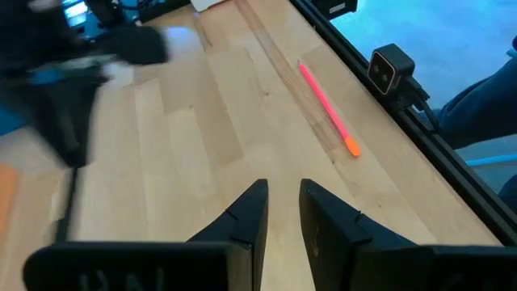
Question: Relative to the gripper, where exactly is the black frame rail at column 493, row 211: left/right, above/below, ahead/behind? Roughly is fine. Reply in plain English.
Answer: For the jaws to reach the black frame rail at column 493, row 211, they need to travel 21 cm right, 9 cm down and 12 cm forward.

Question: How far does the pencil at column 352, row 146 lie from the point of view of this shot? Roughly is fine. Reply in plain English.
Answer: The scene depth at the pencil at column 352, row 146 is 31 cm.

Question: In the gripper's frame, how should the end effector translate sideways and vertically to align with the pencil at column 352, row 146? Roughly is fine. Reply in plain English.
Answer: To center the pencil at column 352, row 146 on the tool axis, the gripper moves 10 cm right and 5 cm down.

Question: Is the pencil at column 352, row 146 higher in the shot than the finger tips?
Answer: Yes.

